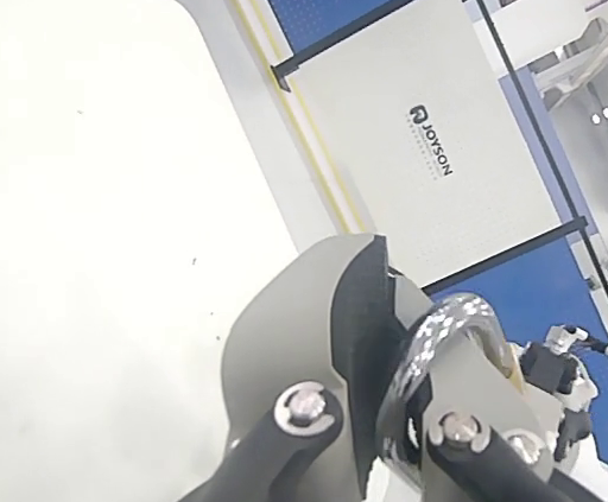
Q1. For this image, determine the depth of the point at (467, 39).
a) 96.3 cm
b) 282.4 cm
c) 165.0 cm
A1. b

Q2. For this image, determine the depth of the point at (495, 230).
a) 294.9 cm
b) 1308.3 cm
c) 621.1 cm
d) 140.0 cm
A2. a

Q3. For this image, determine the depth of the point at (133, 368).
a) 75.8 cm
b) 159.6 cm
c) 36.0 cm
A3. c

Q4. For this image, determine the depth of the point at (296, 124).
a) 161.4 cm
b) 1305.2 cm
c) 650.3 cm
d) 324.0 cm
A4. d

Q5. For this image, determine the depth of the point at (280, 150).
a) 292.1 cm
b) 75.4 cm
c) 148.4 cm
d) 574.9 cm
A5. a

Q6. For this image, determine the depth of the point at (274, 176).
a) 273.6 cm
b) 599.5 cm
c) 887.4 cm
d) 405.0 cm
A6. a

